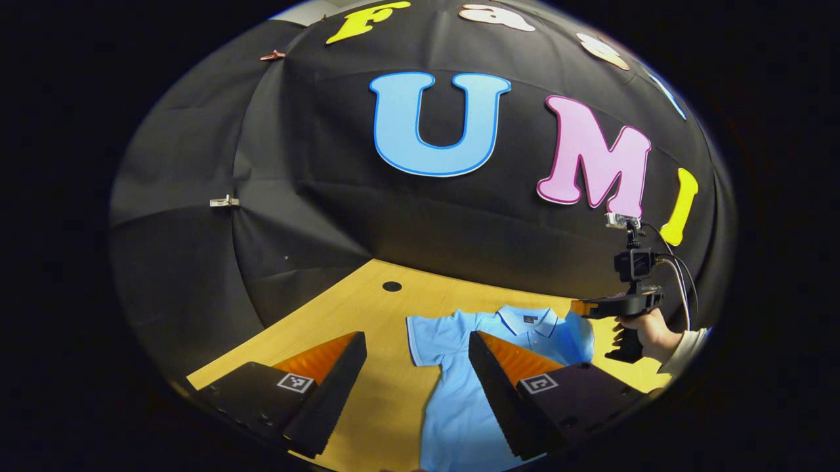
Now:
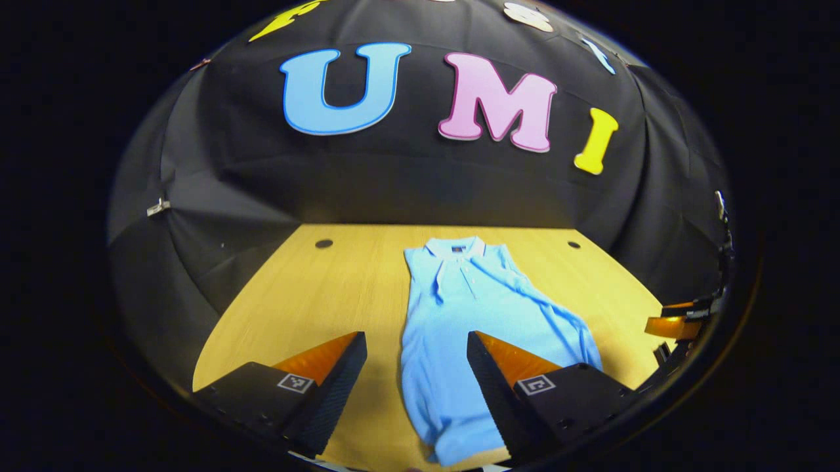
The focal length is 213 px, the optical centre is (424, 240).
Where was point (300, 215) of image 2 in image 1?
[374, 249]
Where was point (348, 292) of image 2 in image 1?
[403, 349]
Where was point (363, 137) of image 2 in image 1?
[456, 184]
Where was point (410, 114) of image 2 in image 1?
[507, 165]
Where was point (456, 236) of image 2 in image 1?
[530, 306]
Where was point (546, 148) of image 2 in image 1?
[638, 218]
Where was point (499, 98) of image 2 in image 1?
[600, 156]
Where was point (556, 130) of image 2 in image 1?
[649, 197]
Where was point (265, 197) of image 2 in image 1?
[341, 223]
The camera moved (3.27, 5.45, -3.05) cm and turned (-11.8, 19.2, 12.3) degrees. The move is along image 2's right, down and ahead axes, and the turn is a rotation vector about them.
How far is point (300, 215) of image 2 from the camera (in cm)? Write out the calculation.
Same point in image 1: (374, 249)
Lens distortion: too large to triangulate
Depth ≈ 60.4 cm
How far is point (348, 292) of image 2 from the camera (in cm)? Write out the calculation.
Same point in image 1: (403, 349)
Lens distortion: too large to triangulate
Depth ≈ 37.8 cm
